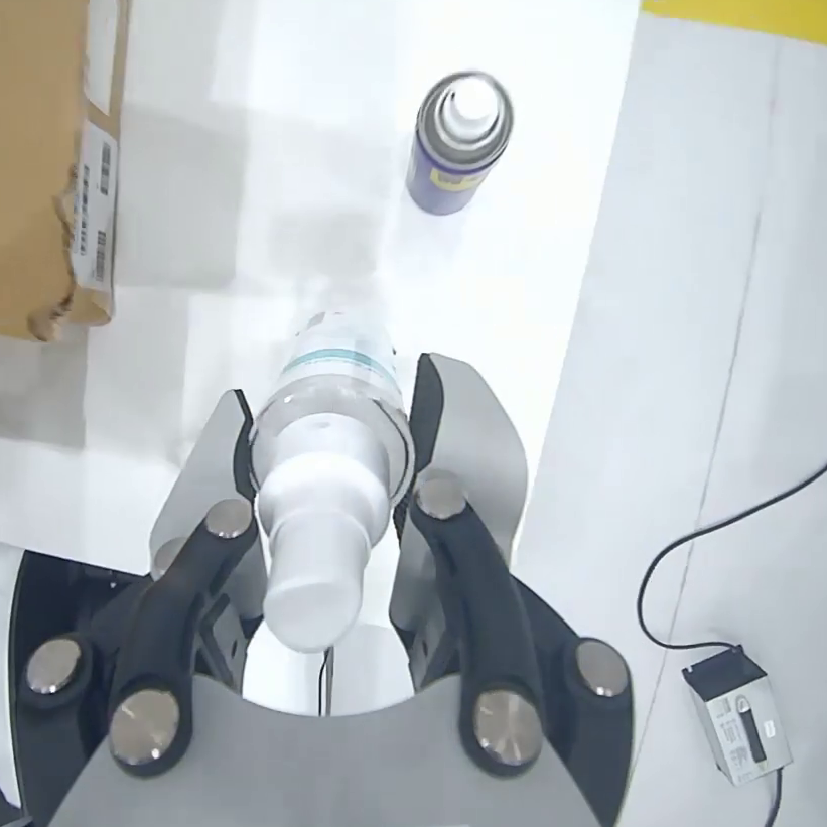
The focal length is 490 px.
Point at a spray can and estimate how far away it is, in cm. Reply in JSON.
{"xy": [464, 119], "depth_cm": 20.9}
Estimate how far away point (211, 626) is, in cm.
7.6
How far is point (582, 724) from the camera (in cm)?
6.2
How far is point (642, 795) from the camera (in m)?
0.945
